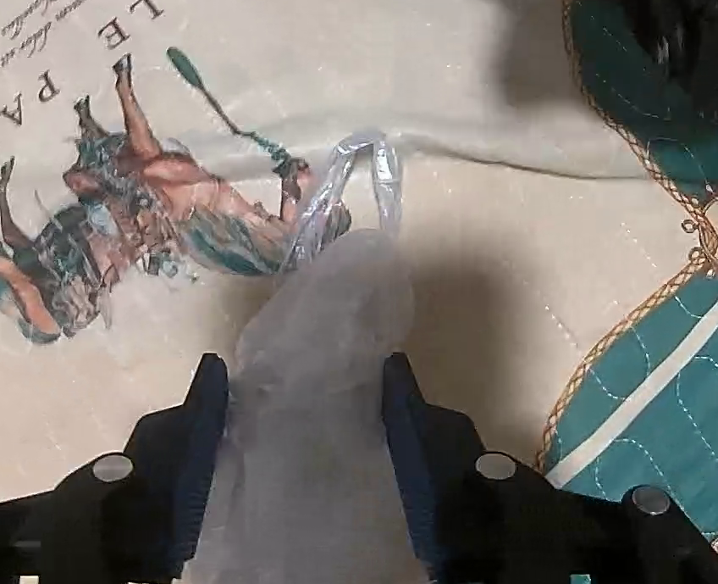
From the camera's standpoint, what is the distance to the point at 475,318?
14.8 centimetres

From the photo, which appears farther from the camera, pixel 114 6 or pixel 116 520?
pixel 114 6

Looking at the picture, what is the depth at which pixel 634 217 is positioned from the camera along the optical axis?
0.490ft

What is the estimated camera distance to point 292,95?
6.21 inches

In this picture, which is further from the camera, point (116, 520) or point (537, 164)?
point (537, 164)

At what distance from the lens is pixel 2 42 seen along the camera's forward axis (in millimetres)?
161

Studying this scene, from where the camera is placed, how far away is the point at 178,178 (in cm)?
15.6

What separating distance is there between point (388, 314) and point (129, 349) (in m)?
0.080

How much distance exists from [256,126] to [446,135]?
0.060m

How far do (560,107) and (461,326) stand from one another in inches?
3.07

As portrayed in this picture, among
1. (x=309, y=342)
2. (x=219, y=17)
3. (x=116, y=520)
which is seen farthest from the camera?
(x=219, y=17)

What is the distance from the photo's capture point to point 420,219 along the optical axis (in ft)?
0.495

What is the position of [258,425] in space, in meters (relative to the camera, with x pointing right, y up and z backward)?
(-0.026, -0.035, -0.132)

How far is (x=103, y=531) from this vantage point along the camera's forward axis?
0.064 meters

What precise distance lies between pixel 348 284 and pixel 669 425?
11.2cm

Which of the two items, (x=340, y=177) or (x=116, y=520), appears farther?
(x=340, y=177)

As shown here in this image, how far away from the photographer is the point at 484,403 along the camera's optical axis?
146 mm

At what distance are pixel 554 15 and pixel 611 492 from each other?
6.28 inches

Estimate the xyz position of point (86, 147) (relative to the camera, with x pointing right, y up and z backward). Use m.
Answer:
(-0.094, 0.049, -0.157)

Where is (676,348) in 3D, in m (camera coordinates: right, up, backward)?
(0.102, -0.020, -0.144)

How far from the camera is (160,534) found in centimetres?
6.8

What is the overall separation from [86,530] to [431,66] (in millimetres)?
156

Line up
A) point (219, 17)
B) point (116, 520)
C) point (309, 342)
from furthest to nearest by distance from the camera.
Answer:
1. point (219, 17)
2. point (309, 342)
3. point (116, 520)
